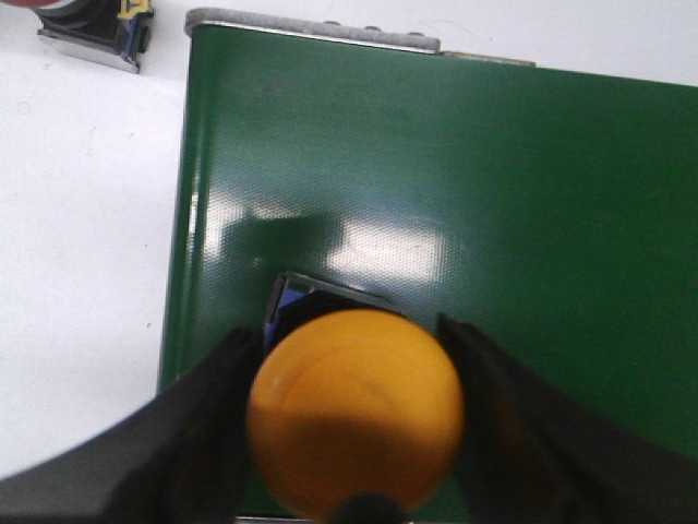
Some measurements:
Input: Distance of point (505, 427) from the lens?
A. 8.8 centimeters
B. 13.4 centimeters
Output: A. 8.8 centimeters
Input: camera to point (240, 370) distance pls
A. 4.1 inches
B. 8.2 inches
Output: A. 4.1 inches
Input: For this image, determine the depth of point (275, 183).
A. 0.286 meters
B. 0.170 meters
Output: B. 0.170 meters
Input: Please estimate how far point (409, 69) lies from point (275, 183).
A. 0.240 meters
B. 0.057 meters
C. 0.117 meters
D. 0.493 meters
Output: B. 0.057 meters
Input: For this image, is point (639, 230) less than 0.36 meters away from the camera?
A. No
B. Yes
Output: B. Yes
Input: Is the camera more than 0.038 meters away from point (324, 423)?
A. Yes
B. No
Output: A. Yes
